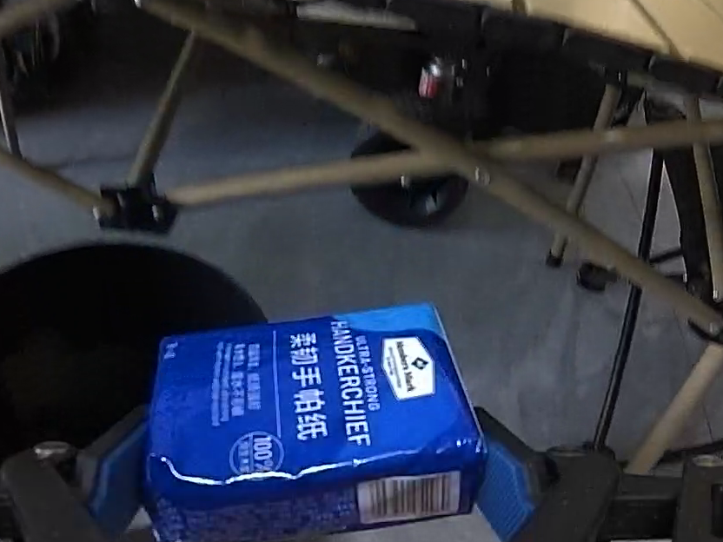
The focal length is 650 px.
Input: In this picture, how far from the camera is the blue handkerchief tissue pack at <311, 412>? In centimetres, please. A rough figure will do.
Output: around 13 centimetres
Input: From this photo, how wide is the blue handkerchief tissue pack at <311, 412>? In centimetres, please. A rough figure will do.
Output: around 6 centimetres
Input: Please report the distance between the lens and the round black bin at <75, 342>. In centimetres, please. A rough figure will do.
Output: around 45 centimetres
